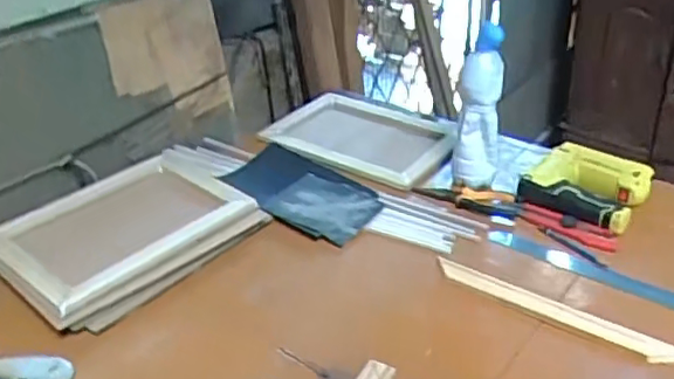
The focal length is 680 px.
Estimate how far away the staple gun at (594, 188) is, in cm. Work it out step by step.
Endpoints: (536, 164), (643, 203)
Real span ≈ 16.0 cm
Apparent span = √((643 - 536)² + (203 - 164)²) = 114 px
Depth = focal length × real span / apparent span = 680 × 16.0 / 114 = 95.4 cm
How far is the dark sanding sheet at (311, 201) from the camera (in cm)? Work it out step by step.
Endpoints: (218, 177), (383, 207)
Real span ≈ 24.0 cm
Apparent span = √((383 - 218)² + (207 - 177)²) = 168 px
Depth = focal length × real span / apparent span = 680 × 24.0 / 168 = 97.1 cm
